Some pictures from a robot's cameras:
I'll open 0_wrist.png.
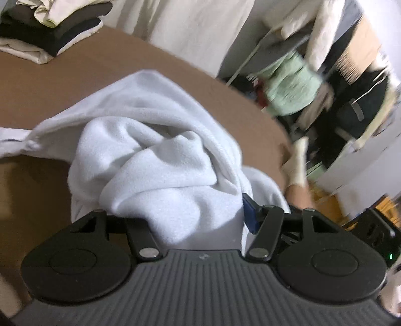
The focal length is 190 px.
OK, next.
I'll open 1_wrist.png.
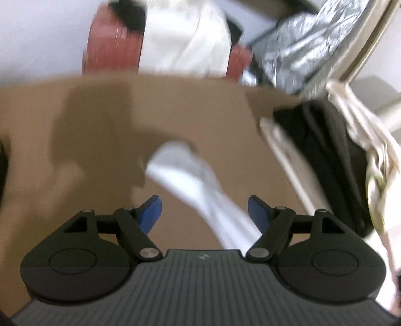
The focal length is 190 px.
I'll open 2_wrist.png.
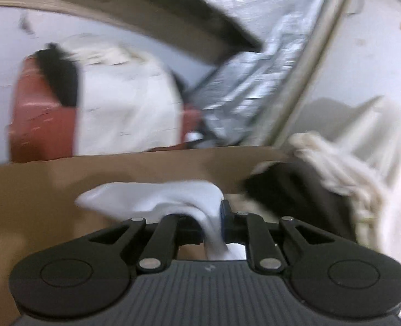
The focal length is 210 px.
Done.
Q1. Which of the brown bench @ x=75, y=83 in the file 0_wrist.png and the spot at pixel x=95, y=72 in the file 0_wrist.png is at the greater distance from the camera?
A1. The spot at pixel x=95, y=72 in the file 0_wrist.png

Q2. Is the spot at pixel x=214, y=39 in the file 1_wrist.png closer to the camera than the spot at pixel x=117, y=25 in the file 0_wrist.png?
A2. Yes

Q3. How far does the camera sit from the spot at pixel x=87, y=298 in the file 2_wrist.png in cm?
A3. About 4.2 cm

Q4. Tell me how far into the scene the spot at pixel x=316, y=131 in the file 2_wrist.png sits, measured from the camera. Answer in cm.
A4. About 110.8 cm

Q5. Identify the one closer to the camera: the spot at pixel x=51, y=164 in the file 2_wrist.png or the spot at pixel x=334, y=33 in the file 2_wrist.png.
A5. The spot at pixel x=51, y=164 in the file 2_wrist.png

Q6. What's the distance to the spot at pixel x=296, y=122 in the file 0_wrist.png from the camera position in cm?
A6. About 158.2 cm

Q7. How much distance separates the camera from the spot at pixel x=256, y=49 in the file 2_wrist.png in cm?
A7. About 64.2 cm

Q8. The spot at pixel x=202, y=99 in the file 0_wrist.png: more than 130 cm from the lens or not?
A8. No

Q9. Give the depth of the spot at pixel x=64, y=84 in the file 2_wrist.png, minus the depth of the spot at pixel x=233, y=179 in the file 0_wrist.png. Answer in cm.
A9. 12.0 cm

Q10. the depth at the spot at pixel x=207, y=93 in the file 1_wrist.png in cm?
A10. About 34.1 cm

